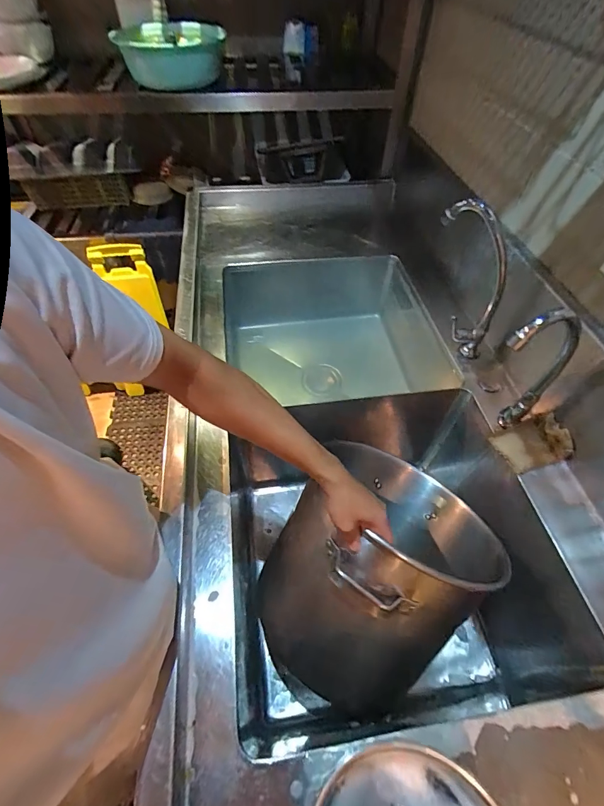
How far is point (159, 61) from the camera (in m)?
1.103
